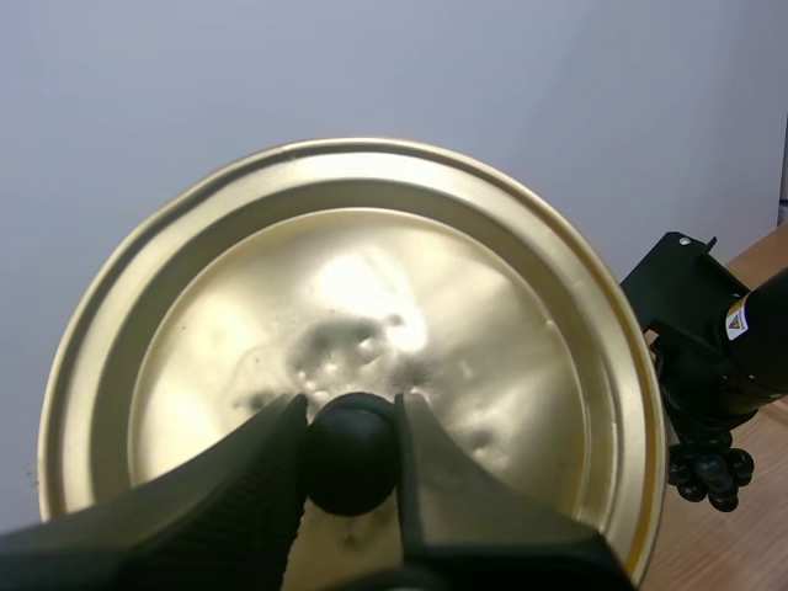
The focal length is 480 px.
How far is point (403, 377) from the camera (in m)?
0.149
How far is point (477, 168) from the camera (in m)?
0.144
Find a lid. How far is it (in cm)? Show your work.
Location: (324, 270)
Endpoints: (75, 313), (653, 375)
Span in the image = √((653 - 75)² + (375 - 313)²) = 581 px
True span ≈ 16.8 cm
Distance = focal length · true span / span in the image = 480 · 16.8 / 581 = 13.9 cm
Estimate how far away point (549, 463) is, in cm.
14.4
